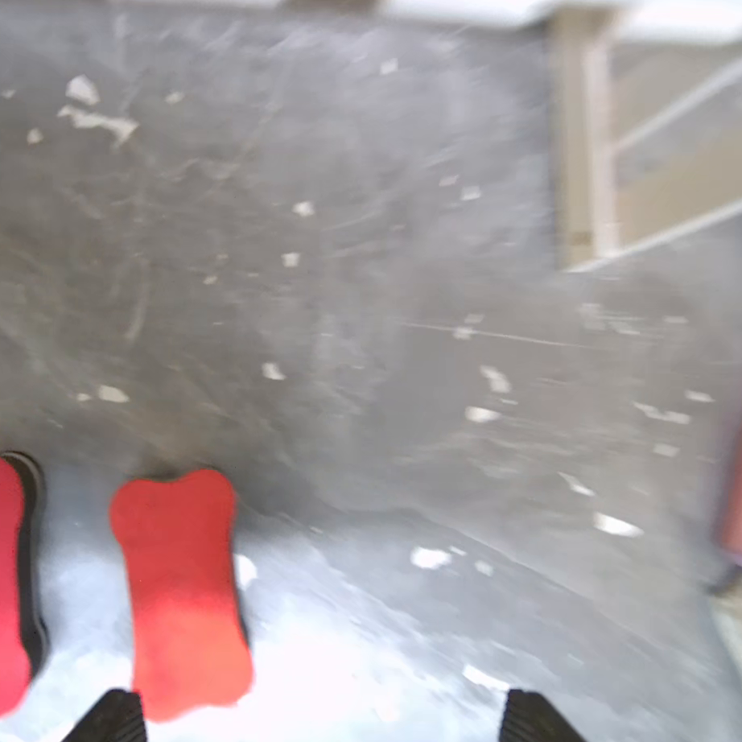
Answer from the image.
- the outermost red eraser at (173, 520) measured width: 3.2 cm
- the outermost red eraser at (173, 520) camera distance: 16.6 cm
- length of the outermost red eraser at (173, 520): 6.6 cm
